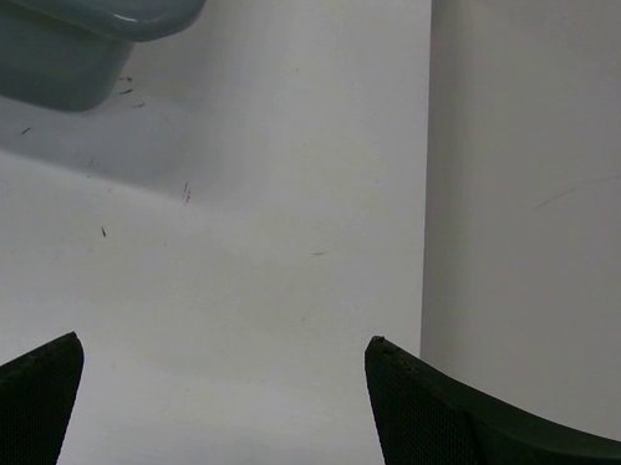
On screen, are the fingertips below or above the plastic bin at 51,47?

below

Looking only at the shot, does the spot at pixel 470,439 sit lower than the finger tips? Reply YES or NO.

YES

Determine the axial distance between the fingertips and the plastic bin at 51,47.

19.7 cm

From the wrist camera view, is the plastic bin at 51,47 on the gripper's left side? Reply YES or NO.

YES

